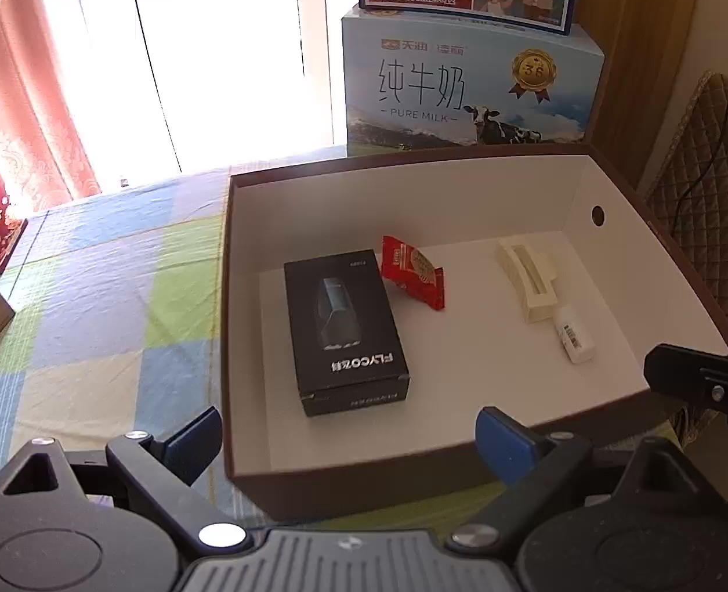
1. What is the distance between the surface at [240, 40] and the surface at [0, 414], measured point to point? Report lengths in meters. Reply in plain English.
Just about 1.423 meters.
2. Report the point-to-point distance between the surface at [180, 403] and the surface at [203, 53]. Report lengths in meters. Reply in plain English.
Somewhere around 1.410 meters.
3. how far the surface at [344, 33] from the surface at [69, 256]
Report lengths in meters. Reply in plain English.
Close to 0.417 meters.
